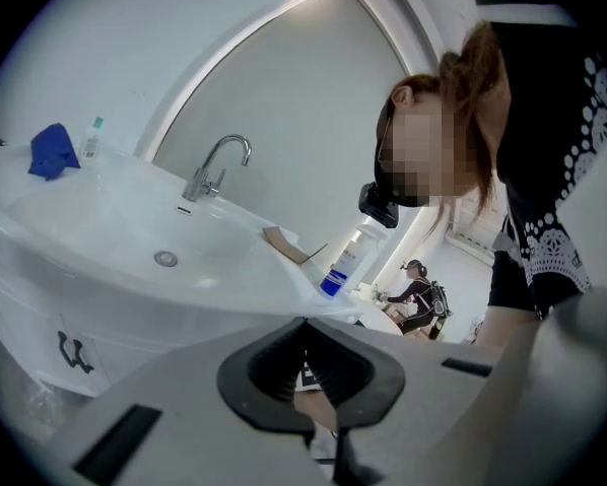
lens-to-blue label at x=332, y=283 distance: 43.8 cm.
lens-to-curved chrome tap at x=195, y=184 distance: 42.2 cm.
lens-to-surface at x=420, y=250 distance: 252.3 cm.
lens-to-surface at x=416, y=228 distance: 198.2 cm.
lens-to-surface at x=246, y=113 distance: 55.7 cm.
